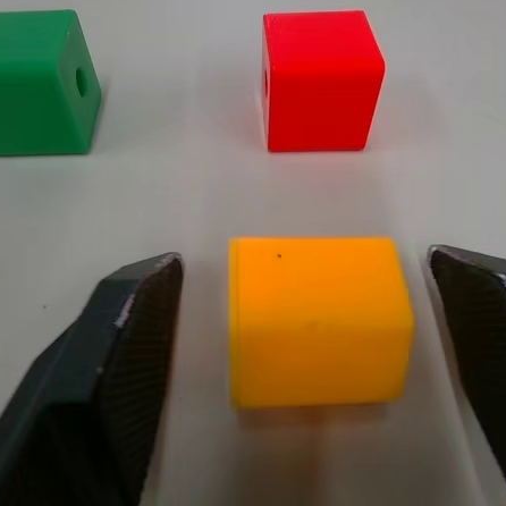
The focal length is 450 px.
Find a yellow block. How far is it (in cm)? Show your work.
Location: (322, 321)
Edge pixels: (229, 322), (413, 322)
Size in the image = 413 - 229 = 184 px
Actual size: about 3.2 cm
Distance = focal length * actual size / size in the image = 450 * 3.2 / 184 = 7.8 cm
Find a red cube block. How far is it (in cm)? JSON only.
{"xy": [322, 57], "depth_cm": 11.6}
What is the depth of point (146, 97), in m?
0.152
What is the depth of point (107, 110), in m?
0.147
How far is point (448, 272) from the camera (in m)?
0.096
